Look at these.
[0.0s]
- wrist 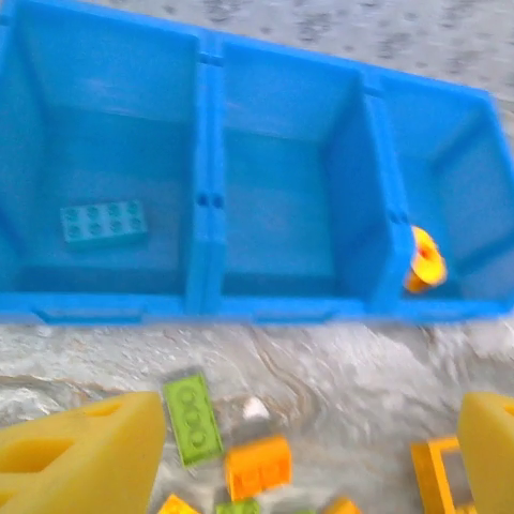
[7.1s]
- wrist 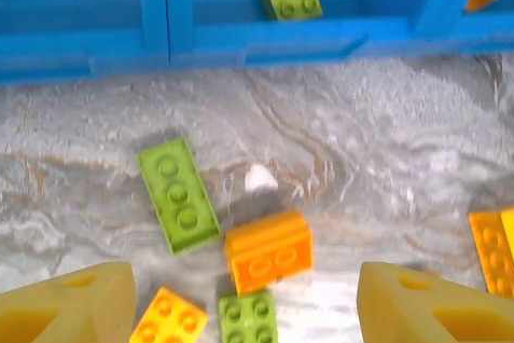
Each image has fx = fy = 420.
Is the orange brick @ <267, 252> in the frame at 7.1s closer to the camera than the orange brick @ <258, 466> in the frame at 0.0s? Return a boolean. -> True
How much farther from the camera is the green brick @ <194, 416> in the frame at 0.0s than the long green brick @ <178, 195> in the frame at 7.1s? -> 7.6 cm
